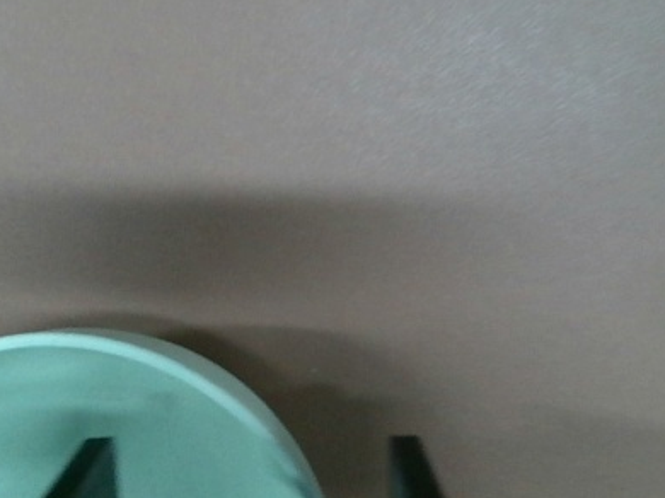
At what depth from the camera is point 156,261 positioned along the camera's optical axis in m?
0.20

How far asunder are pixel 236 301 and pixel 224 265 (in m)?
0.01

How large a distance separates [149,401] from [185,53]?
104 millimetres

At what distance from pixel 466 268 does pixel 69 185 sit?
0.402 feet

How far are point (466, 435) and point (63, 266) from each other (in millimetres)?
134

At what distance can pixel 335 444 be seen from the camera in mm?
206

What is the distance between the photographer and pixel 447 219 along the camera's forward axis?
19.5cm

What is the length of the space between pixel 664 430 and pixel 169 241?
15.8 centimetres

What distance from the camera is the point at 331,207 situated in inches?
7.71

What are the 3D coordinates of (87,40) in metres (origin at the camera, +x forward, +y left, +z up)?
(0.191, 0.073, 0.063)

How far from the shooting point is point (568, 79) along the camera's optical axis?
188mm

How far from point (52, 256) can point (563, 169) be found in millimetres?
156

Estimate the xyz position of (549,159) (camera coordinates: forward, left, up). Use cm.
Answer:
(19.1, -6.2, 2.6)

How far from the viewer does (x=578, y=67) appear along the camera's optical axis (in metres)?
0.19

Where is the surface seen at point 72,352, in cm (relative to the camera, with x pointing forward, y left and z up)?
(18.3, 7.3, -2.9)

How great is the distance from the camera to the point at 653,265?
0.638 ft

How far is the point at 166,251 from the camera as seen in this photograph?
0.656ft

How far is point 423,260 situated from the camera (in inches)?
7.75
